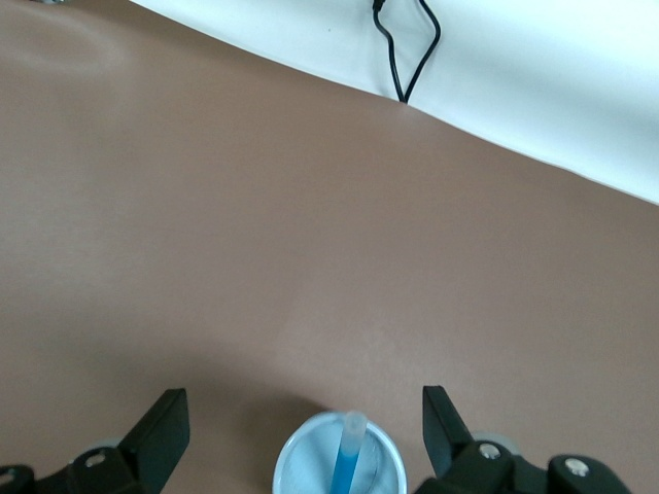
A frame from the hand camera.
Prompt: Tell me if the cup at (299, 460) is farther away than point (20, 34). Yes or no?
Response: No

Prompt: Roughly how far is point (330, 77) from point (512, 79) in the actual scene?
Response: 22.9 cm

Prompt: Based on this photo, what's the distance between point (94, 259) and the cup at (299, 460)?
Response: 27.8 cm

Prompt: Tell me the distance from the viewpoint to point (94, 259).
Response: 39.9 cm

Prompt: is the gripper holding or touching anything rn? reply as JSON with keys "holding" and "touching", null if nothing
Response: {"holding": null, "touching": null}

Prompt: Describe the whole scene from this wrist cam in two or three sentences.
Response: A plain brown surface fills most of the view, with a bright white area along the top where a thin black cable hangs into frame. At the bottom edge, two black gripper fingers with silver screws sit on either side of a round white-rimmed container. The container has a light blue inside and a translucent and blue stick-like object in it.

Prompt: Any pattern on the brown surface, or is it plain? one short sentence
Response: It's plain, with no printed pattern, just soft shadows and a faint sheen.

